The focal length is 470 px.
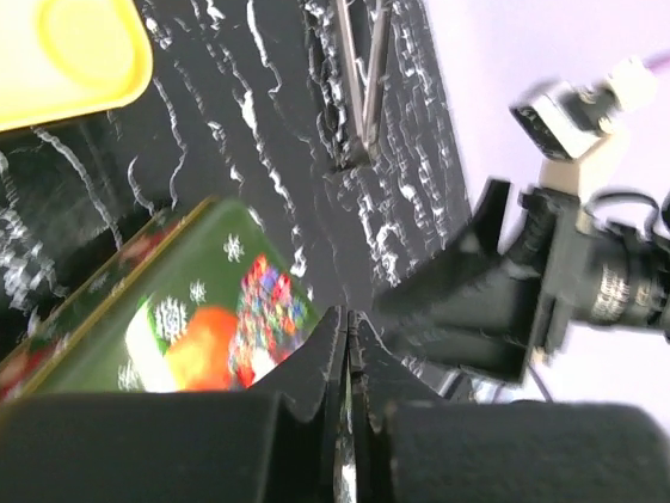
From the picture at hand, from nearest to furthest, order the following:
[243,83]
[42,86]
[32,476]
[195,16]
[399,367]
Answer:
[32,476] < [399,367] < [42,86] < [195,16] < [243,83]

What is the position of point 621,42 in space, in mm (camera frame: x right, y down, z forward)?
(344, -251, 546)

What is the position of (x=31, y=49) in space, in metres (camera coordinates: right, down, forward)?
(-0.151, -0.100, 0.238)

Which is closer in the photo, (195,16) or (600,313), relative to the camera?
(600,313)

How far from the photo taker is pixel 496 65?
630 millimetres

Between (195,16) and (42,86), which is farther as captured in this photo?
(195,16)

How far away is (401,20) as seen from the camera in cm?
56.4

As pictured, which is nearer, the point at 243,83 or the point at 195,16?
the point at 195,16

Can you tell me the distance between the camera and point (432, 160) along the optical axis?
23.61 inches

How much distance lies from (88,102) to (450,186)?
482 millimetres

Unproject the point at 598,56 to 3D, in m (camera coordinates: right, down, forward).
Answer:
(0.327, -0.241, 0.564)

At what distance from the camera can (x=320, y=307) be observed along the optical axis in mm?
400

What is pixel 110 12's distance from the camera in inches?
10.47

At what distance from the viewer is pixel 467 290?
9.48 inches

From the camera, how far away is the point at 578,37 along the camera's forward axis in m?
0.57

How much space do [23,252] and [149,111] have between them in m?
0.11

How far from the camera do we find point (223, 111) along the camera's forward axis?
33.5 centimetres

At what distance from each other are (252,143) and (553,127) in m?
0.24

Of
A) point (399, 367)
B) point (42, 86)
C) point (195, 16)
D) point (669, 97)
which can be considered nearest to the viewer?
point (399, 367)

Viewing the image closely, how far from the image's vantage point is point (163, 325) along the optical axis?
0.21m

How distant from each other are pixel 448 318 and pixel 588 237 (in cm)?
8.0

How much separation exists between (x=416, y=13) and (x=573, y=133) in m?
0.51

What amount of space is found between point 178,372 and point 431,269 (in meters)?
0.17
